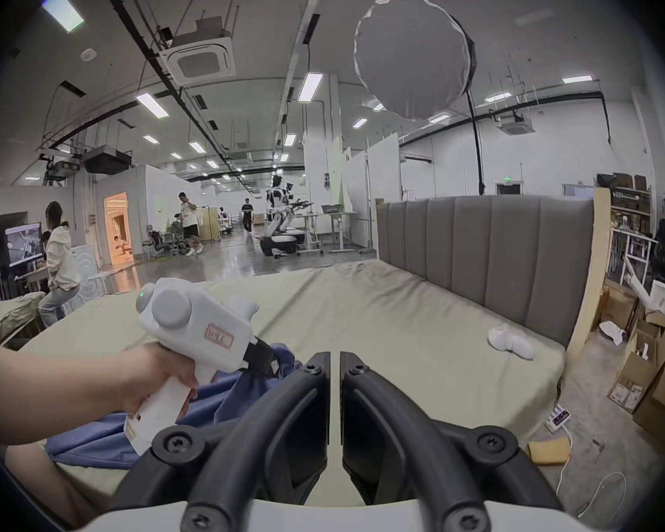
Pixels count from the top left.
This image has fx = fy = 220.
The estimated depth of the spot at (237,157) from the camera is 7652 mm.
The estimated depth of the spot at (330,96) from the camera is 5475 mm.
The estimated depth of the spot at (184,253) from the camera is 5584 mm.
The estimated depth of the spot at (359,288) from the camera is 883 mm.
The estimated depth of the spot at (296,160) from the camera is 7938 mm.
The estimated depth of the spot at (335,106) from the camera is 5593 mm.
